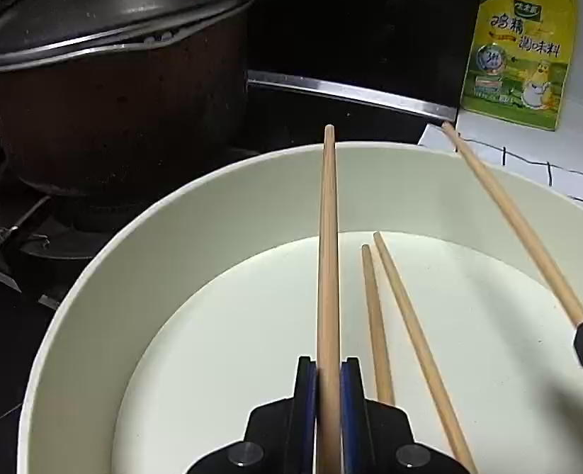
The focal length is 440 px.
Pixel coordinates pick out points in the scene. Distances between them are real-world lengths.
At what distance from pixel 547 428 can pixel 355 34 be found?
16.58 inches

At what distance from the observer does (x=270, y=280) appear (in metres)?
0.235

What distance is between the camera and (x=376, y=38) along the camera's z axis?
433 millimetres

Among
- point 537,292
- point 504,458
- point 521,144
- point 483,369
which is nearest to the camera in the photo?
point 504,458

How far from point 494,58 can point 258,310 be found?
0.408 metres

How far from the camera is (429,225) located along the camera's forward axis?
0.255m

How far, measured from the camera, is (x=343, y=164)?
0.238 meters

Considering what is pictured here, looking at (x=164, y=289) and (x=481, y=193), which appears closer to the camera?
(x=164, y=289)

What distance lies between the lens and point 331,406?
10.9 centimetres

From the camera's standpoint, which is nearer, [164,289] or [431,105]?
[164,289]

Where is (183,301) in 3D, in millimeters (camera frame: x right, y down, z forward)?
(-56, 33, 220)

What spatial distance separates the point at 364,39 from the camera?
439 mm

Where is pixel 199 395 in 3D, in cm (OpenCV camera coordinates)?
(-4.3, 7.1, 18.4)

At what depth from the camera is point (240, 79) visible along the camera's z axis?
269mm

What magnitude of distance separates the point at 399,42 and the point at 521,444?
406mm

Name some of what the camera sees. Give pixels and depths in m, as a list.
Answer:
- dark lidded pot [116,70]: 0.188 m
- chopstick [329,240]: 0.163 m
- yellow pouch [523,56]: 0.421 m
- cream round bowl [102,297]: 0.167 m

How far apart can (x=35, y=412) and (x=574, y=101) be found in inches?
23.28

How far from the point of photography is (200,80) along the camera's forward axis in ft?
0.737
